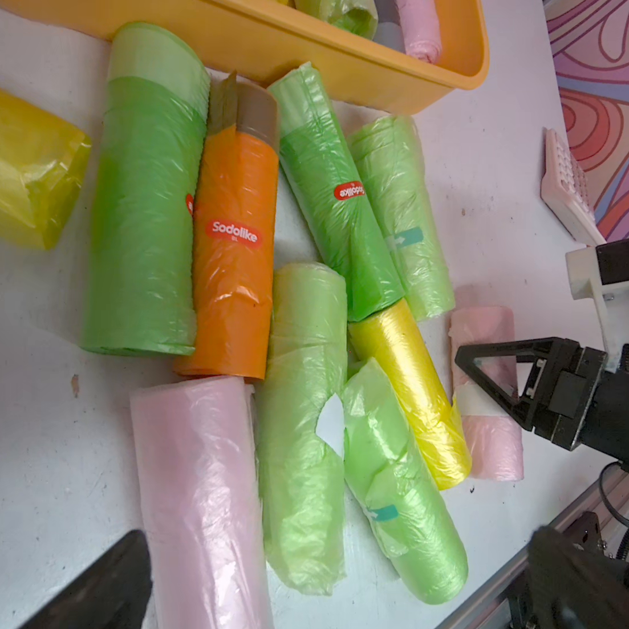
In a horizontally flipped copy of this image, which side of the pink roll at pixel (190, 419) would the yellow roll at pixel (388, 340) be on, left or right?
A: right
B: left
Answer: B
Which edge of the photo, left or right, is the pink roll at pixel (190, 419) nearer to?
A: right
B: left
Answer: B
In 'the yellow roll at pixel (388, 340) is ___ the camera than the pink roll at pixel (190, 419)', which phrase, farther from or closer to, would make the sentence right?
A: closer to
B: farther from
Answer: B
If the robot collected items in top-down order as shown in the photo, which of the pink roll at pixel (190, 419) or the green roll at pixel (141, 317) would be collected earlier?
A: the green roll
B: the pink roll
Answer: A
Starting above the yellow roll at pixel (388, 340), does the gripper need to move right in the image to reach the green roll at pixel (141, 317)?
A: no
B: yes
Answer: A
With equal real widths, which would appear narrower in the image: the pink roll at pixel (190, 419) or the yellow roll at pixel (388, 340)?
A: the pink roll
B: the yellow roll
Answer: B
